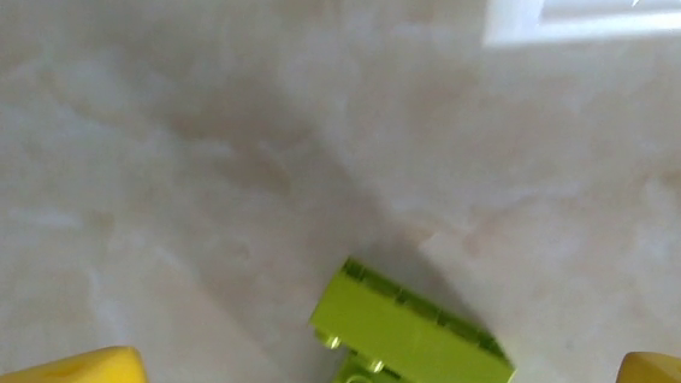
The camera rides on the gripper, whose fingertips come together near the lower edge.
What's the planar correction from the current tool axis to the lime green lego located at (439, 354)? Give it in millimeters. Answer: right: 18; down: 34
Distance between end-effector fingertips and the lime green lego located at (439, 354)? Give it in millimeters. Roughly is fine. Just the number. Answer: 57
